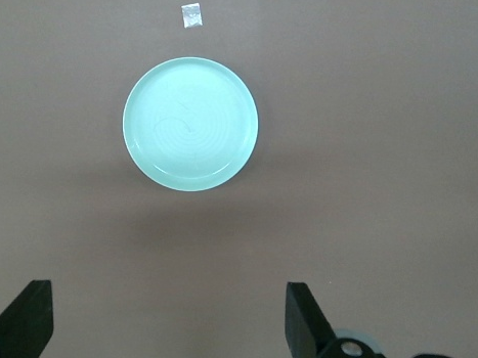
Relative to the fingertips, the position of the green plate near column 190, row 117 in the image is higher.
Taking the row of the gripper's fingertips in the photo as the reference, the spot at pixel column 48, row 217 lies above it.
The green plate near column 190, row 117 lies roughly 0.402 m from the fingertips.
